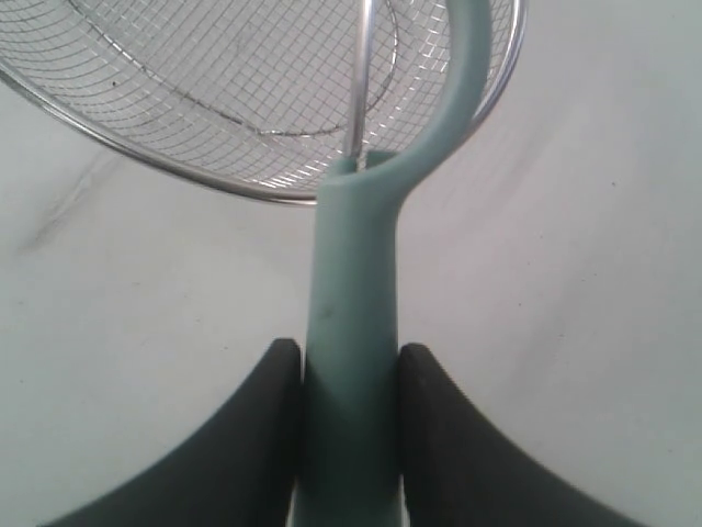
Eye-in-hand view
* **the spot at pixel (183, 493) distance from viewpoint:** 0.066 m
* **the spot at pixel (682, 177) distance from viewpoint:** 0.294 m
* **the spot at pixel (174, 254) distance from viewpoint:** 0.274 m
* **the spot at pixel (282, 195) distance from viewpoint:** 0.218 m
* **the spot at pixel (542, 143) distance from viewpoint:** 0.292 m
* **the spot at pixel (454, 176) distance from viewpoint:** 0.288 m
